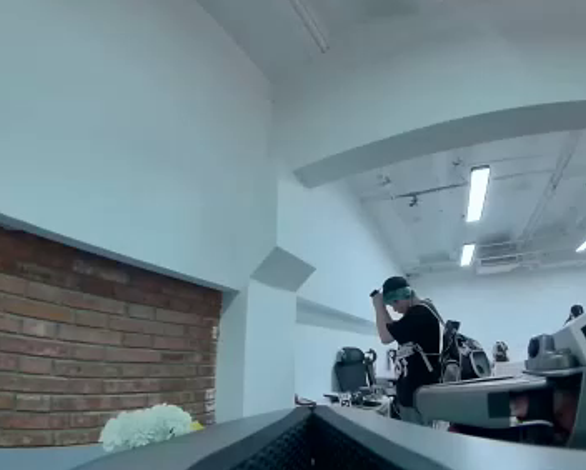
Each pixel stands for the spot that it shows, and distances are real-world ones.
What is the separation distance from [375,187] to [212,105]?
238.2cm

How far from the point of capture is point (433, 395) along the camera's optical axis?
15.6cm

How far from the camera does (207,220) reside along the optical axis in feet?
3.75

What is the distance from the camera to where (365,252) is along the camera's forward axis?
10.239 feet

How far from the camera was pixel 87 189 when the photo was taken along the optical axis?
0.72 m

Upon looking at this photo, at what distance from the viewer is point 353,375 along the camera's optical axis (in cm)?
211.6

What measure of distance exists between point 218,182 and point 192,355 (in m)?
0.85

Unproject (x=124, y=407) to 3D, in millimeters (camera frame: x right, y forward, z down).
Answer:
(-647, 701, 609)

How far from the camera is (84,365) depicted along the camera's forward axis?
0.65 m

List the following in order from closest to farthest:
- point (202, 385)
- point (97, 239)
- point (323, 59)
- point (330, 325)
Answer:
1. point (97, 239)
2. point (202, 385)
3. point (323, 59)
4. point (330, 325)

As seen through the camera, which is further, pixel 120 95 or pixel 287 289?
pixel 287 289

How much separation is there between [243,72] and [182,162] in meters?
1.03

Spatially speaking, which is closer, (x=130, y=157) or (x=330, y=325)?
(x=130, y=157)

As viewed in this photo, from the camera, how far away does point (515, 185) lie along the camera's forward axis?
2898mm

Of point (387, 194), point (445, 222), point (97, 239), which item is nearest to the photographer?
point (97, 239)

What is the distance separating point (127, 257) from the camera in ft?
2.65

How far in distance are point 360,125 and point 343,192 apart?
1591 mm

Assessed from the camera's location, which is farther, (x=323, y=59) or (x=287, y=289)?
(x=323, y=59)

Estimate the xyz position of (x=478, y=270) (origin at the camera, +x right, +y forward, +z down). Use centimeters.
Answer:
(409.3, 472.4, 65.3)

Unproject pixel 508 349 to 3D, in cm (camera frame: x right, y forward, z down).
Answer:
(442.4, 376.1, 215.2)

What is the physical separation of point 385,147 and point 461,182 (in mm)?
2430

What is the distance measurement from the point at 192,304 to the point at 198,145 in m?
0.76

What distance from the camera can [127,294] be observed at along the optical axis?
34.25 inches
